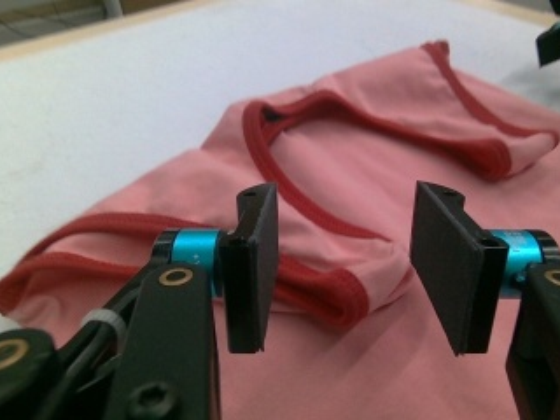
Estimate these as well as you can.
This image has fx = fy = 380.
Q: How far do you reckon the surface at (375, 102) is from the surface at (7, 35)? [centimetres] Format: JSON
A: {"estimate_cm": 216.9}
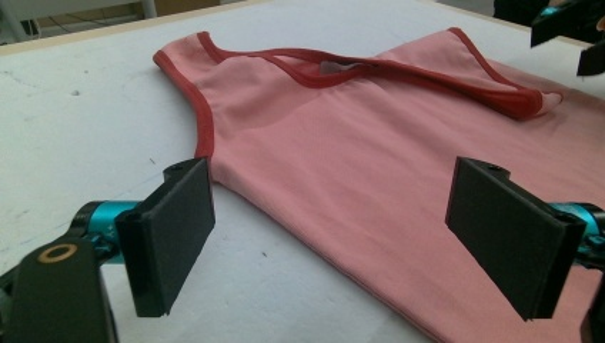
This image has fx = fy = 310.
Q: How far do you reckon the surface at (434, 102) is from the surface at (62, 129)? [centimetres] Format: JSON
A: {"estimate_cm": 27.2}
